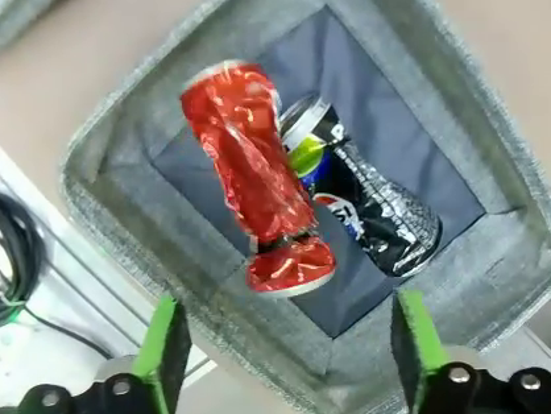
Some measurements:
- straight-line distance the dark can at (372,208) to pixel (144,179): 6 inches
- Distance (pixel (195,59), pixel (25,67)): 5 inches
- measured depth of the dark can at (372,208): 11 inches
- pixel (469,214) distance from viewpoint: 14 inches
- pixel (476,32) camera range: 12 inches
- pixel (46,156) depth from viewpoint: 12 inches
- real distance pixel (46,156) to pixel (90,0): 5 inches
